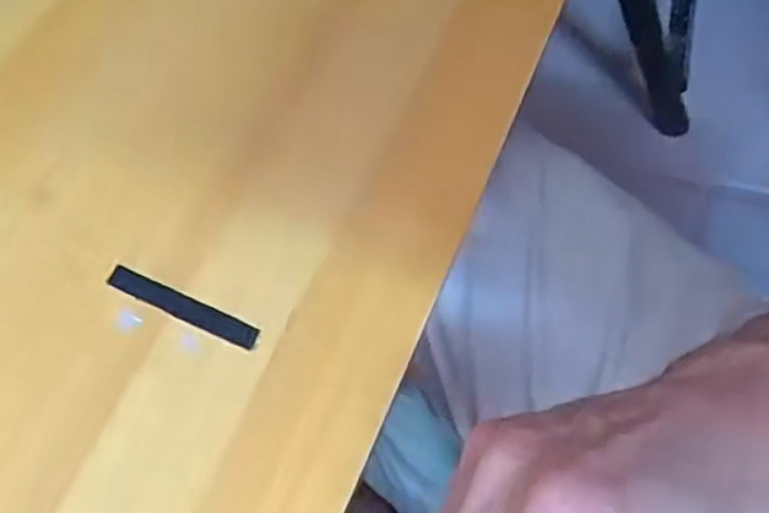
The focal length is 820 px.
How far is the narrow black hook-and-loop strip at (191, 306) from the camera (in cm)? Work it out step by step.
Edges: (110, 274), (256, 342)
Physical span: about 6.9 cm
Span in pixels = sqrt((256 - 110)^2 + (342 - 274)^2) = 161 px
Depth = focal length * physical span / span in pixels = 820 * 6.9 / 161 = 35.1 cm
